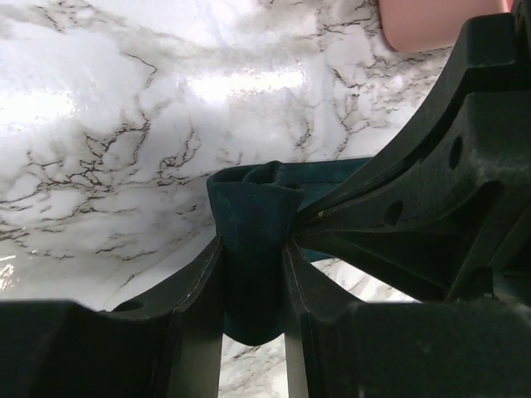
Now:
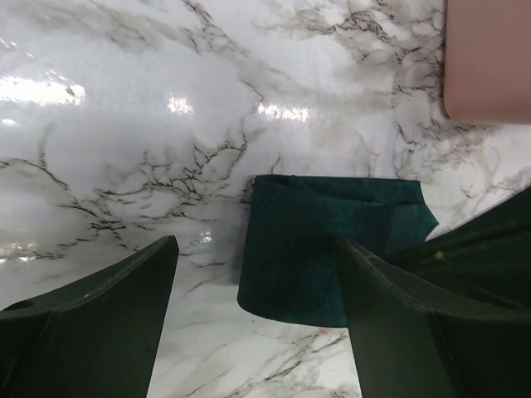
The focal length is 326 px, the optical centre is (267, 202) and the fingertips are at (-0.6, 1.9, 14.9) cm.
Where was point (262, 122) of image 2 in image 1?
[162, 95]
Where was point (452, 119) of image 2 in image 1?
[399, 51]
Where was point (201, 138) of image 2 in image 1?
[91, 125]
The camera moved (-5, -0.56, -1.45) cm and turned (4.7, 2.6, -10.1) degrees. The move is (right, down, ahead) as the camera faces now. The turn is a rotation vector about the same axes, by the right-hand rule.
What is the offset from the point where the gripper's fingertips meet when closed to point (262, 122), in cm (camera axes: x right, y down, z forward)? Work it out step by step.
Same point in image 1: (162, 95)
Lens distortion: small
With the camera's turn undone = (162, 95) rotated by (-4.7, -2.6, 10.1) degrees = (166, 105)
Disparity in x = 166 − 262 = -96 px
Pixels from centre = 166 − 267 = -101 px
Depth = (focal length × move right − pixels from centre × move ahead) / disparity = (326 × (-5) − (-101) × (-1.45)) / (-96) = (-1630 − 146.45) / (-96) = -1776.45 / (-96) = 18.5 cm
Right of the camera = (x − centre x) × depth / focal length = (262 − 267) × 18.5 / 326 = -0.3 cm
Down from the camera = (y − centre y) × depth / focal length = (122 − 202) × 18.5 / 326 = -4.5 cm
From the fingertips = (right, down, depth) − fingertips = (-0.3, -4.5, 18.5) − (-0.6, 1.9, 14.9) = (0.3, -6.4, 3.6) cm
Between the fingers? no
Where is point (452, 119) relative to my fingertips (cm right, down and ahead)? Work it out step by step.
Same point in image 1: (399, 51)
Lens distortion: small
With the camera's turn undone = (399, 51) rotated by (-4.7, -2.6, 10.1) degrees = (399, 107)
Disparity in x = 399 − 452 = -53 px
Pixels from centre = 399 − 267 = 132 px
Depth = (focal length × move right − pixels from centre × move ahead) / disparity = (326 × (-5) − 132 × (-1.45)) / (-53) = (-1630 − (-191.4)) / (-53) = -1438.6 / (-53) = 27.1 cm
Right of the camera ≈ 15.5 cm
Down from the camera ≈ -7.0 cm
From the fingertips = (right, down, depth) − fingertips = (15.5, -7.0, 27.1) − (-0.6, 1.9, 14.9) = (16.1, -8.9, 12.2) cm
Between the fingers? no
